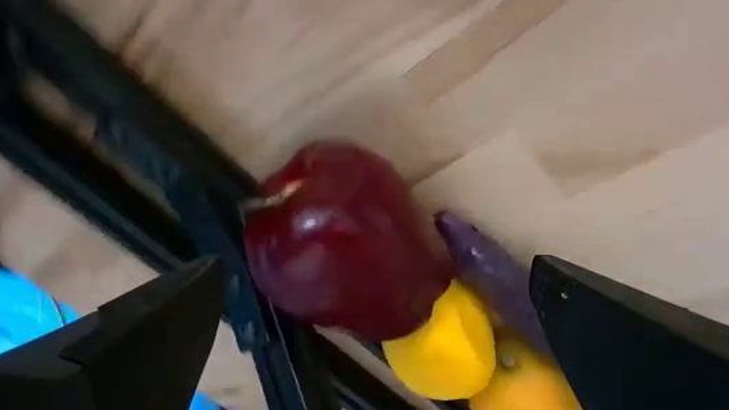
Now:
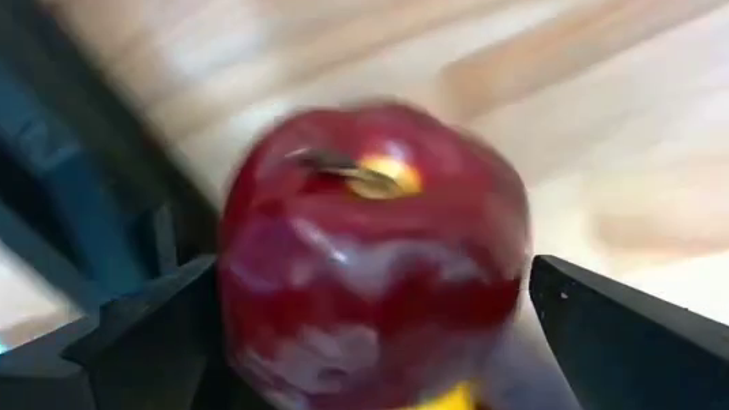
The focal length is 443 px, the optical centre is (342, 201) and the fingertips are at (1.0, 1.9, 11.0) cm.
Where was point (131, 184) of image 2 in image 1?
[217, 190]
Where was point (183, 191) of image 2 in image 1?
[249, 190]
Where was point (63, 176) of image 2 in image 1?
[175, 192]
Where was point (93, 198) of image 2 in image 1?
[197, 206]
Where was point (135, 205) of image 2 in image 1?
[222, 203]
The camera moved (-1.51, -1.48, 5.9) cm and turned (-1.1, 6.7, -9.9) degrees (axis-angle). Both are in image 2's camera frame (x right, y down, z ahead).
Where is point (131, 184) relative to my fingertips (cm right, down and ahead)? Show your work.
Same point in image 1: (217, 190)
Lens distortion: small
Corrected for the turn = (217, 190) rotated by (1.1, -6.7, 9.9) degrees = (164, 154)
Shift in x = 164 − 131 = 33 px
Pixels from centre = 164 − 342 = -178 px
Depth = (focal length × move right − pixels from centre × move ahead) / shift = (443 × (-1.51) − (-178) × 5.9) / 33 = (-668.93 − (-1050.2)) / 33 = 381.27 / 33 = 11.6 cm
Right of the camera = (x − centre x) × depth / focal length = (131 − 342) × 11.6 / 443 = -5.5 cm
Down from the camera = (y − centre y) × depth / focal length = (184 − 201) × 11.6 / 443 = -0.4 cm
From the fingertips = (right, down, depth) − fingertips = (-5.5, -0.4, 11.6) − (1.0, 1.9, 11.0) = (-6.5, -2.3, 0.6) cm
Between the fingers? no
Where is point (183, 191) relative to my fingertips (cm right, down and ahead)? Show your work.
Same point in image 1: (249, 190)
Lens distortion: small
Corrected for the turn = (249, 190) rotated by (1.1, -6.7, 9.9) degrees = (198, 160)
Shift in y = 160 − 191 = -31 px
Pixels from centre = 160 − 201 = -41 px
Depth = (focal length × move down − pixels from centre × move ahead) / shift = (443 × (-1.48) − (-41) × 5.9) / (-31) = (-655.64 − (-241.9)) / (-31) = -413.74 / (-31) = 13.3 cm
Right of the camera = (x − centre x) × depth / focal length = (183 − 342) × 13.3 / 443 = -4.8 cm
Down from the camera = (y − centre y) × depth / focal length = (191 − 201) × 13.3 / 443 = -0.3 cm
From the fingertips = (right, down, depth) − fingertips = (-4.8, -0.3, 13.3) − (1.0, 1.9, 11.0) = (-5.8, -2.2, 2.3) cm
Between the fingers? no
